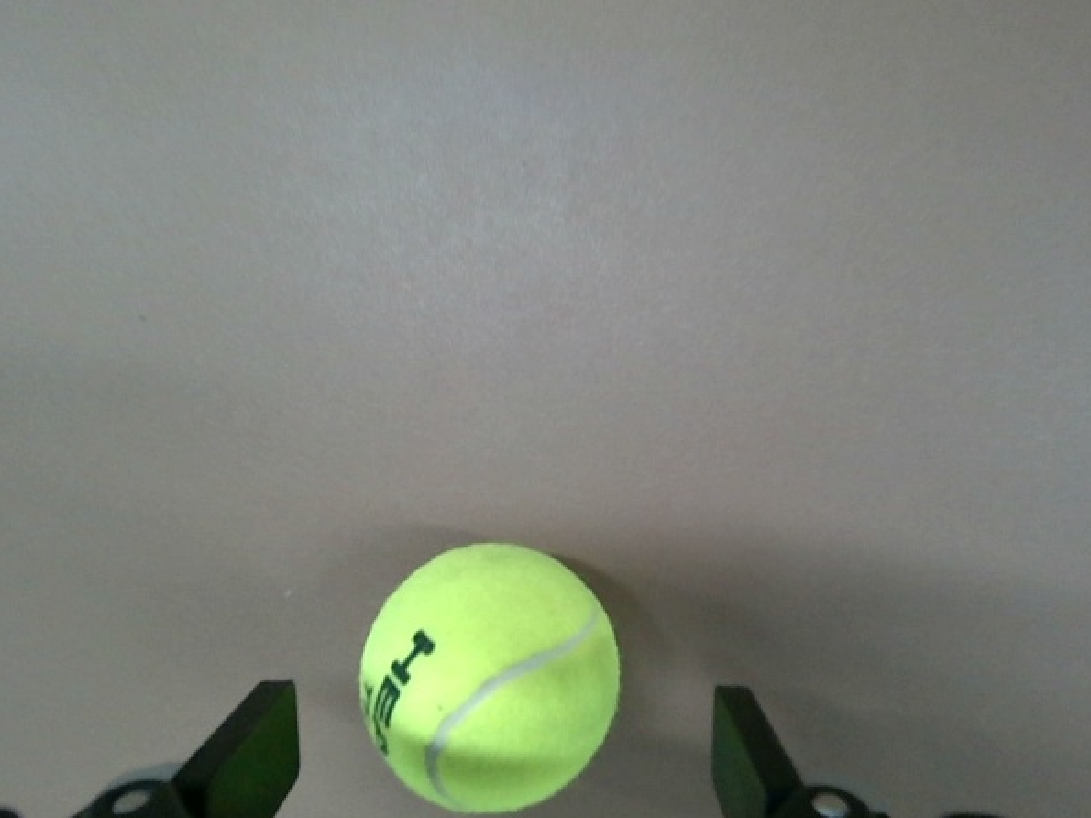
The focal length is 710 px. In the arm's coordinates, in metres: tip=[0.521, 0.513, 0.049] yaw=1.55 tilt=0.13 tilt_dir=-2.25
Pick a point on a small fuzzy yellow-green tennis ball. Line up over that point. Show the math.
Small fuzzy yellow-green tennis ball: pixel (490, 675)
Spot straight below the gripper: (511, 701)
Gap right in the image ≈ -0.002 m
Gap up in the image ≈ 0.010 m
Image right, in the arm's axes = (cos(yaw), sin(yaw)) = (cos(1.55), sin(1.55)) = (0.021, 1.000)
Image up, in the arm's axes = (-sin(yaw), cos(yaw)) = (-1.000, 0.021)
Move = gap right × image right + gap up × image up = -0.002 × (0.021, 1.000) + 0.010 × (-1.000, 0.021) = (-0.010, -0.002) m
Goal = tip + move = (0.521, 0.513) + (-0.010, -0.002) = (0.511, 0.511) m
Distance to move = √((-0.010)² + (-0.002)²) = 0.010 m
Lined up already (within 0.02 m)? 0.010 < 0.02, so yes
